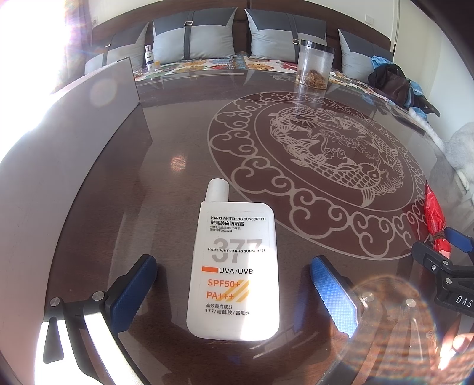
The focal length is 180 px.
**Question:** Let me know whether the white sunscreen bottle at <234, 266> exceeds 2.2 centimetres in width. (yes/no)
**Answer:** Yes.

